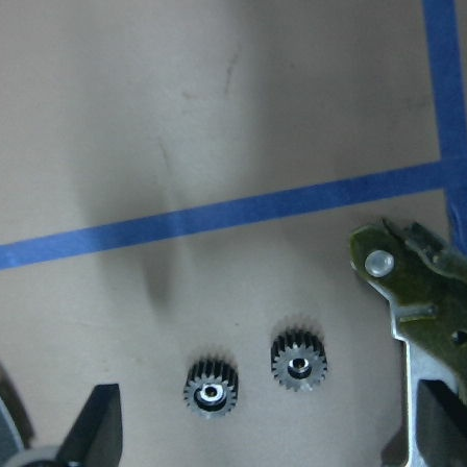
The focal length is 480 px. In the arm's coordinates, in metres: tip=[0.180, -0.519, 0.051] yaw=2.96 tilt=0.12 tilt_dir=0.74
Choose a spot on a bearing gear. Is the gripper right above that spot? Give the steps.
Bearing gear: pixel (298, 351)
Going straight down, the gripper lands at: (265, 343)
Error right in the image ≈ 0.013 m
Error up in the image ≈ -0.001 m
Image right, in the arm's axes = (cos(yaw), sin(yaw)) = (cos(2.96), sin(2.96)) = (-0.984, 0.181)
Image up, in the arm's axes = (-sin(yaw), cos(yaw)) = (-0.181, -0.984)
Move = error right × image right + error up × image up = 0.013 × (-0.984, 0.181) + (-0.001) × (-0.181, -0.984) = (-0.013, 0.003) m
New position = tip + move = (0.180, -0.519) + (-0.013, 0.003) = (0.167, -0.516) m
Distance to move = √((-0.013)² + 0.003²) = 0.013 m
Lined up (within 0.02 m)? 0.013 < 0.02, so yes
